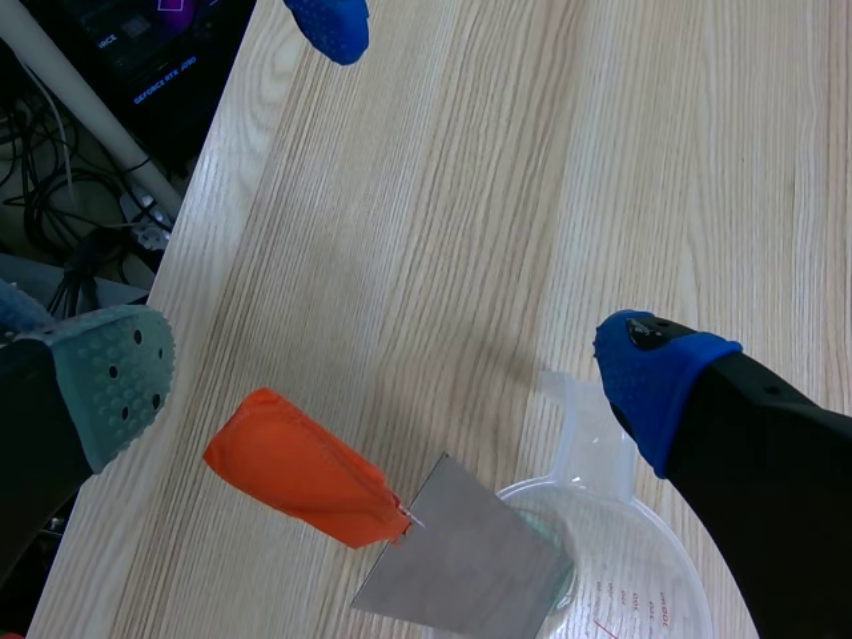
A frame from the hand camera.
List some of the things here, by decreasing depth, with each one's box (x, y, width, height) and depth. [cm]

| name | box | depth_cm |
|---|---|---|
| clear plastic measuring cup | [498, 371, 214, 268] | 19.9 |
| orange fabric pouch | [204, 389, 206, 159] | 10.6 |

